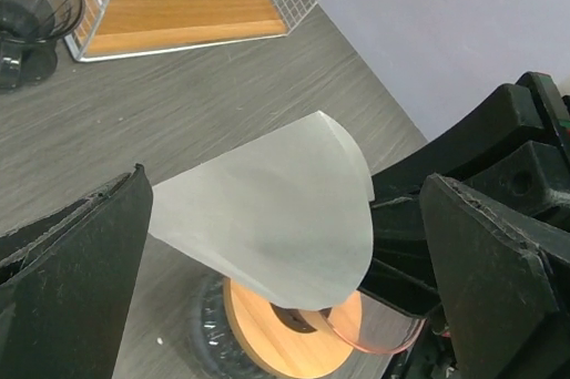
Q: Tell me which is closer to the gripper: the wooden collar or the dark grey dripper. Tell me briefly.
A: Closest is the wooden collar.
